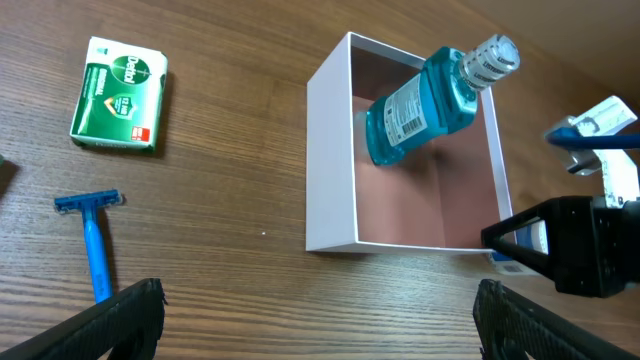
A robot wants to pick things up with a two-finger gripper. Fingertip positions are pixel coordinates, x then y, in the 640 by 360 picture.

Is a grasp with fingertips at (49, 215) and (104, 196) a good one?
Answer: No

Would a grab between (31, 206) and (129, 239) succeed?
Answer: Yes

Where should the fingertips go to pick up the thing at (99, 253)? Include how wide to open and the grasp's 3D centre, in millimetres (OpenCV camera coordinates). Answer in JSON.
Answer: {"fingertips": [[67, 253], [120, 231]], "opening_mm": 36, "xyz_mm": [-169, 46, 241]}

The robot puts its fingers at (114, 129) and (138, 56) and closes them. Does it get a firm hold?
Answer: No

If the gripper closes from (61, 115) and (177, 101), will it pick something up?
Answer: Yes

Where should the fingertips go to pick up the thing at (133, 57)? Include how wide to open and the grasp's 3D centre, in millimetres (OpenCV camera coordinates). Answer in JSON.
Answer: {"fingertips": [[69, 93], [173, 112]], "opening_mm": 77, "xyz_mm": [-166, -65, 272]}

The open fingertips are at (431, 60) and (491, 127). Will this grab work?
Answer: No

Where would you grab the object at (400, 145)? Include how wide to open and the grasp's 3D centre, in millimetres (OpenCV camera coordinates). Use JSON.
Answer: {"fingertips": [[449, 35], [498, 109]], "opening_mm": 73, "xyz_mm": [125, -88, 264]}

